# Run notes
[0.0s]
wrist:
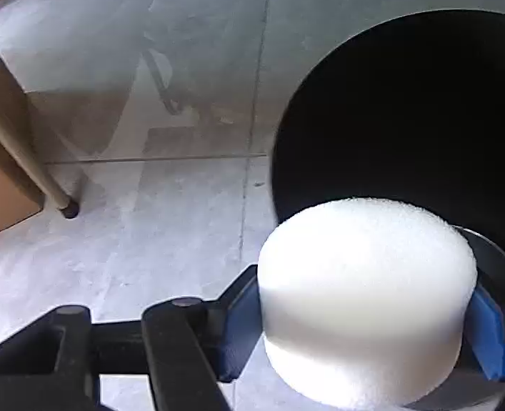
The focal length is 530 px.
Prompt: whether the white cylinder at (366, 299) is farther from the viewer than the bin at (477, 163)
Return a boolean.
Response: false

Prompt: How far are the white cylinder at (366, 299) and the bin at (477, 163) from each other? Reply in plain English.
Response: Measured point to point, the white cylinder at (366, 299) and the bin at (477, 163) are 32.0 cm apart.

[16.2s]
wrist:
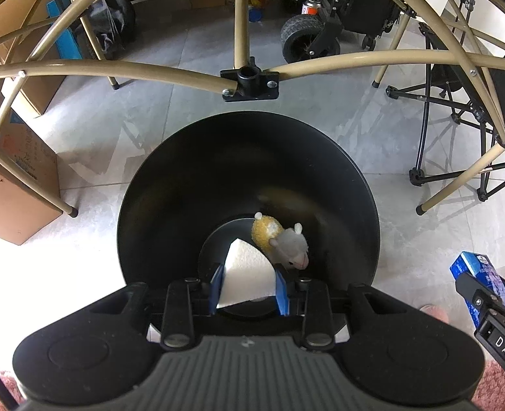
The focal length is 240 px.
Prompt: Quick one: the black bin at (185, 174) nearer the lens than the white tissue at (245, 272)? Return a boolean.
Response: false

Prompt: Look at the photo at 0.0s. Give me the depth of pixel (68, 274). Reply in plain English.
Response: Pixel (68, 274) has a depth from the camera of 58.3 cm.

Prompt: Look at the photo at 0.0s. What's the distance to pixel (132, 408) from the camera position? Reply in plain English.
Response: From the lens, pixel (132, 408) is about 49.8 cm away.

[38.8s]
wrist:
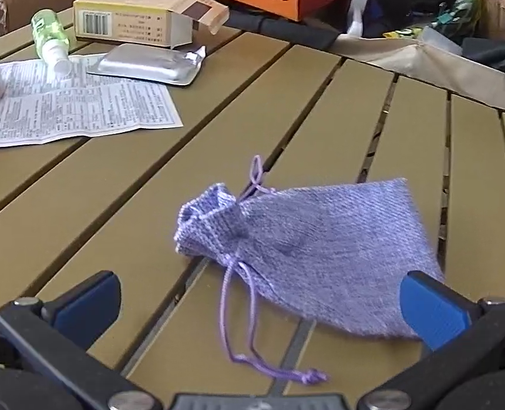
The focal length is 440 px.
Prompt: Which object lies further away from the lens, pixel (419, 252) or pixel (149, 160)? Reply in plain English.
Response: For pixel (419, 252) versus pixel (149, 160), the deeper object is pixel (149, 160).

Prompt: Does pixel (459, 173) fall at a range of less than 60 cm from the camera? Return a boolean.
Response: true

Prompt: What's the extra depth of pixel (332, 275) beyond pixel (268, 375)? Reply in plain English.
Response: The depth gap between pixel (268, 375) and the farther pixel (332, 275) is 3.1 cm.

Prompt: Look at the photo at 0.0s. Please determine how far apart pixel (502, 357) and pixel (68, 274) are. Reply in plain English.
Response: Going straight from pixel (502, 357) to pixel (68, 274) covers 55.6 cm.

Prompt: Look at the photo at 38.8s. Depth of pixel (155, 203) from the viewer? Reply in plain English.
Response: From where the picture was taken, pixel (155, 203) is about 24.7 cm away.

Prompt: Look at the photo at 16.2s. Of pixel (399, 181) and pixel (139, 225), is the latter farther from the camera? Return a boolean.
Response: false

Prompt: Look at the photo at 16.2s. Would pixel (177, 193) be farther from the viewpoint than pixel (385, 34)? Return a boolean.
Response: false

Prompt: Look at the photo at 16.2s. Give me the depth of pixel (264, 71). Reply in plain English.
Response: The distance between the lens and pixel (264, 71) is 18.3 cm.

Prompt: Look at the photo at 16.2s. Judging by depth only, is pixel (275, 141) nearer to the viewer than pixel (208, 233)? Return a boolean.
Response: true

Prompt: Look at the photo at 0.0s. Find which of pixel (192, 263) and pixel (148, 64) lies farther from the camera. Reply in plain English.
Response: Between pixel (192, 263) and pixel (148, 64), the object deeper in the scene is pixel (148, 64).

